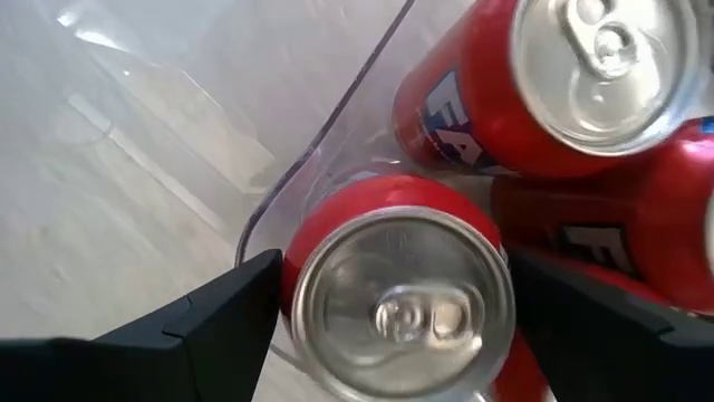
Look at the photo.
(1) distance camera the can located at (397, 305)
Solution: 82 millimetres
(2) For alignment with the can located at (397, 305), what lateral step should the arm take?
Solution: 3 millimetres to the left
